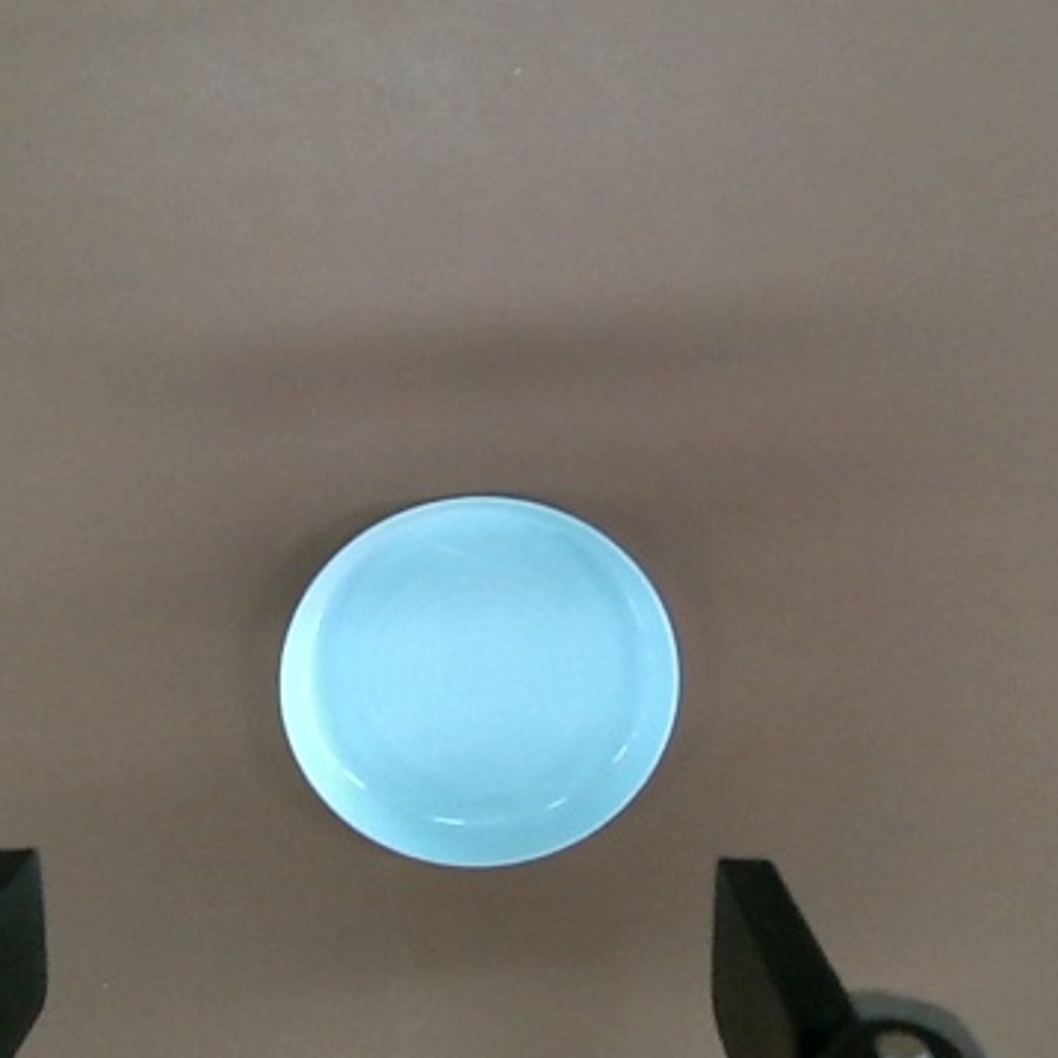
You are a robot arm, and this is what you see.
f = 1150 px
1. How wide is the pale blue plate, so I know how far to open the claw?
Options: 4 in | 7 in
7 in
